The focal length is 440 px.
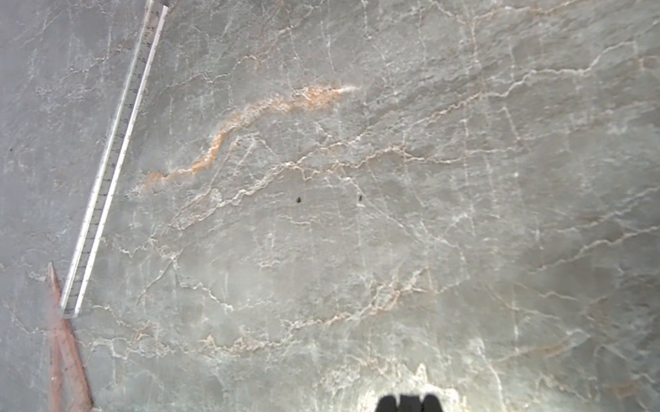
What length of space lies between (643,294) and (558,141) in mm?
50

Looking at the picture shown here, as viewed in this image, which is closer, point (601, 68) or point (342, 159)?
point (601, 68)

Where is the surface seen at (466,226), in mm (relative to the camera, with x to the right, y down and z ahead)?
(50, 7, 155)

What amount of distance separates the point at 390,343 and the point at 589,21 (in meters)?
0.13

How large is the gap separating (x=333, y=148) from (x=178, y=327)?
5.38 inches

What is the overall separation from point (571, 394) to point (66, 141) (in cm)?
39.1

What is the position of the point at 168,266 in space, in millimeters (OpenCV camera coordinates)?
(-91, 31, 275)

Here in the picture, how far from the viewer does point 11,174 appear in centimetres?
45.4

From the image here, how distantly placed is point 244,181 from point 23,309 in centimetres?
27.5

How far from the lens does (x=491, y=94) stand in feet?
0.49

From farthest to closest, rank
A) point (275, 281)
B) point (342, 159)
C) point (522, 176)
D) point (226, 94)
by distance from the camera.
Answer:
point (226, 94) > point (275, 281) > point (342, 159) > point (522, 176)

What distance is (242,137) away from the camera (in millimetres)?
241

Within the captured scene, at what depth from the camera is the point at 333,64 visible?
20.2 centimetres

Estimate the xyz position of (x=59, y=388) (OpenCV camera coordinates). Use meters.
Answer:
(-0.184, 0.117, 0.349)

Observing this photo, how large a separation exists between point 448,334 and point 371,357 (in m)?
0.04

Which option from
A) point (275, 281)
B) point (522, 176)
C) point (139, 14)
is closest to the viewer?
point (522, 176)

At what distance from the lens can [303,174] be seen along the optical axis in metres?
0.21

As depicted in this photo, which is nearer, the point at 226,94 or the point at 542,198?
the point at 542,198

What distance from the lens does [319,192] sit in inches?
7.98

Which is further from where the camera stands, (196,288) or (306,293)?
(196,288)

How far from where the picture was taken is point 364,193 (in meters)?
0.19

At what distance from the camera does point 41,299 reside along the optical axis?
0.38 meters

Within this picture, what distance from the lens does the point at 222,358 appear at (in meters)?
0.24
